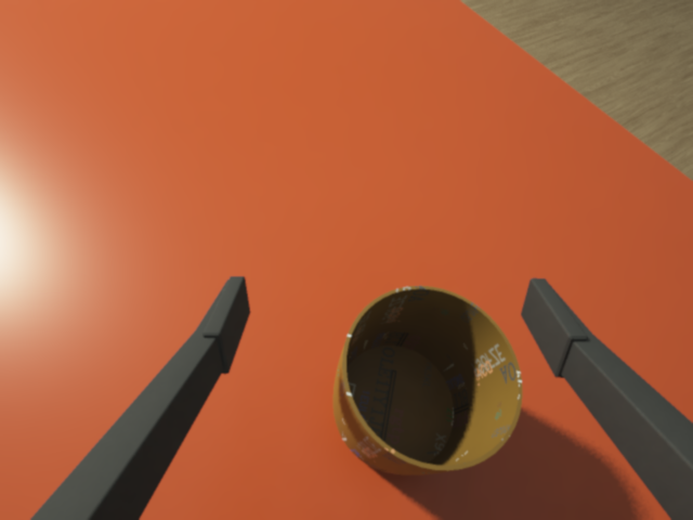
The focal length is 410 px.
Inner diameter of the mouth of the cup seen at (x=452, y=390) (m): 0.061 m
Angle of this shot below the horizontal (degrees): 58 degrees
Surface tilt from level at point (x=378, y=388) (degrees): 0 degrees
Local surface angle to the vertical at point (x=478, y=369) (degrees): 2 degrees
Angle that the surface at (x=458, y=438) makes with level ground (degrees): 86 degrees
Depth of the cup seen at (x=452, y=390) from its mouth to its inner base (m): 0.058 m
